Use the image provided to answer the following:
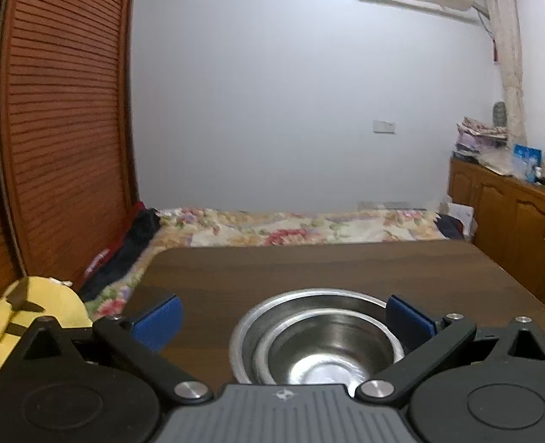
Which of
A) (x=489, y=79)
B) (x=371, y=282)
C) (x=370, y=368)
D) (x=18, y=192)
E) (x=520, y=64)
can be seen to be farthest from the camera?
(x=489, y=79)

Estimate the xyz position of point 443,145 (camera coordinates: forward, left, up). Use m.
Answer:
(2.163, -1.338, 0.605)

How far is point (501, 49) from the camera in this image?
5.199 ft

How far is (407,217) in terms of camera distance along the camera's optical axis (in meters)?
1.504

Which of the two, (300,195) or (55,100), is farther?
(300,195)

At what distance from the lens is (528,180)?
4.604ft

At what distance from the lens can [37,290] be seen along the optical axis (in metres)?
0.542

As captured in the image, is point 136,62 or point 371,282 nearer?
point 371,282

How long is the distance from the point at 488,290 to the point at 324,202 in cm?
192.0

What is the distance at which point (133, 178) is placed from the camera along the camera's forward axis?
1310 mm

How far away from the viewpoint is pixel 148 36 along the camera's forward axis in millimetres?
1922

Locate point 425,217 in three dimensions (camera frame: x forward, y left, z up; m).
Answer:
(1.489, -0.783, 0.022)

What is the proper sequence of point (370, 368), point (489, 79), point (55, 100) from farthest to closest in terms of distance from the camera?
point (489, 79) → point (55, 100) → point (370, 368)

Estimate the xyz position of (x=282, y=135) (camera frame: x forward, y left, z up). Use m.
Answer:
(2.182, -0.065, 0.607)

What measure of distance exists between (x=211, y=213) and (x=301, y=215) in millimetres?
450

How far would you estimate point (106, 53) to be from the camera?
3.170ft

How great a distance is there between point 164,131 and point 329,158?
1225 millimetres

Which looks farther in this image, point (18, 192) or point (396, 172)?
point (396, 172)

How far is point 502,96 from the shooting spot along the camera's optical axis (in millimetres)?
1923

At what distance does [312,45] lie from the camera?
1.957 metres

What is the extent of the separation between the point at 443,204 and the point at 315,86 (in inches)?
51.66

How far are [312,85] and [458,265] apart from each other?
1850 mm

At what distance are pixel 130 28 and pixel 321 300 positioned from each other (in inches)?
53.90
